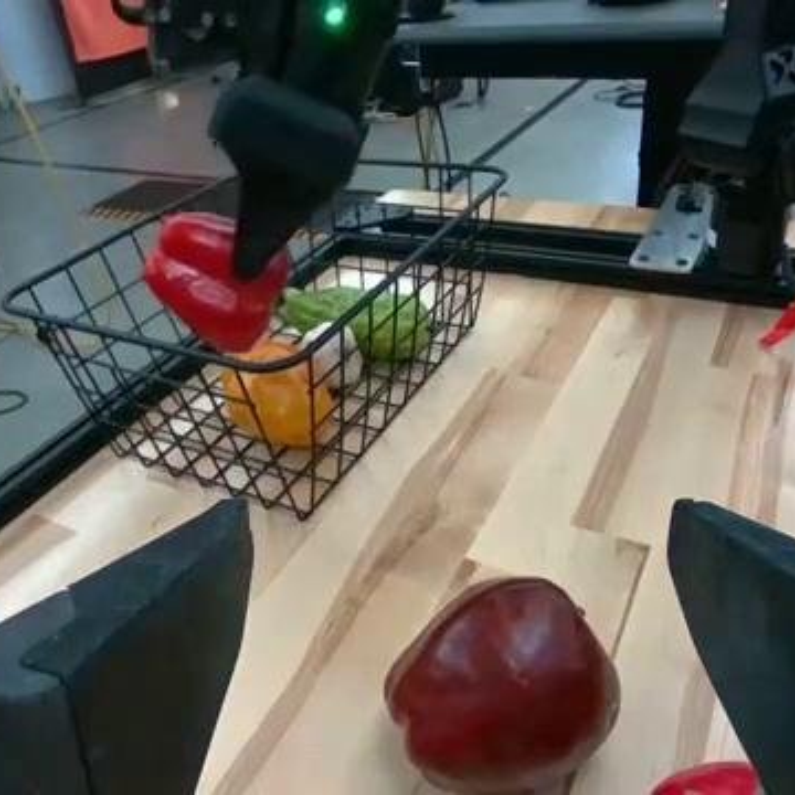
**Question:** The pepper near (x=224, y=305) is staying where it is; to get the dark maroon toy apple there, must it go farther from the camera or closer to it?
**Answer:** Farther

**Question:** Hey, can you tell me whether the dark maroon toy apple is to the left of the gripper? (Y/N)
**Answer:** N

**Question:** From the camera's view, to reach the pepper, which way must the dark maroon toy apple travel horizontally?
**Answer:** Left

**Question:** To narrow the gap to the dark maroon toy apple, which vertical direction should the gripper move in the picture?
**Answer:** Down

